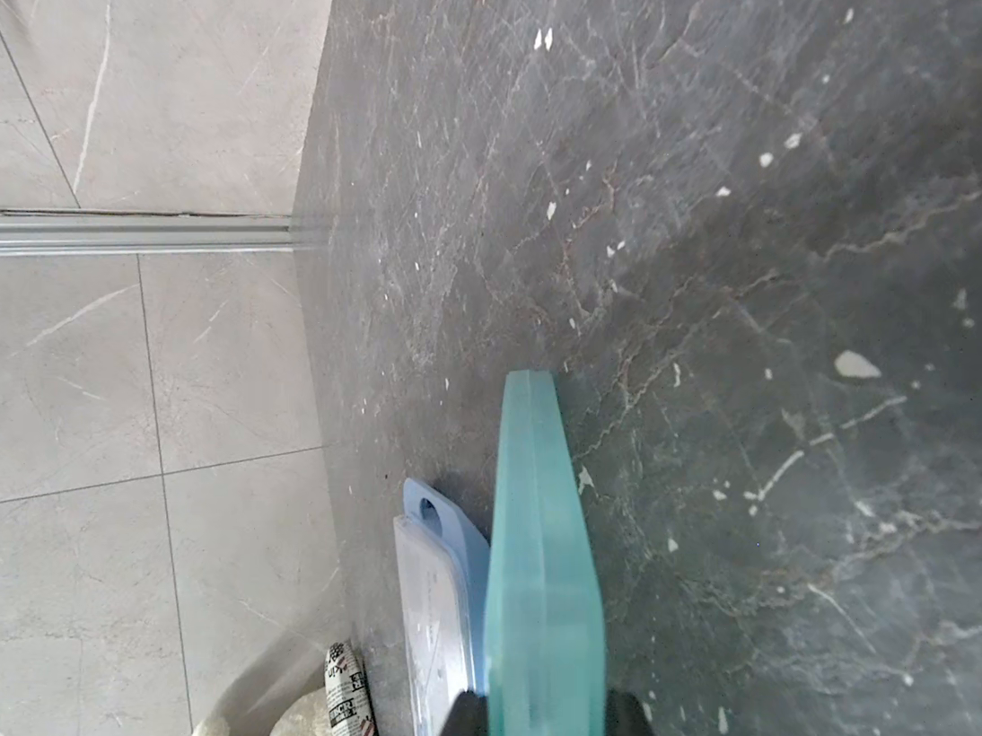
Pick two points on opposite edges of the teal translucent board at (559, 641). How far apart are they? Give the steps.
Real span ≈ 1.7 cm
Endpoints: (487, 643), (604, 641)
Span in pixels = √((604 − 487)² + (643 − 641)²) = 117 px
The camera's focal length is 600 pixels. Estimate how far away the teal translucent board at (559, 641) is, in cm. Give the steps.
Distance = focal length × real span / span in pixels = 600 × 1.7 / 117 = 8.7 cm
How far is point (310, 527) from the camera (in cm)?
77.9
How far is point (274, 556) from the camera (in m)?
0.758
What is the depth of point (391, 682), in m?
0.539
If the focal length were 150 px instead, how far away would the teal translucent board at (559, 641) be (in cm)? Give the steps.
Distance = focal length × real span / span in pixels = 150 × 1.7 / 117 = 2.2 cm
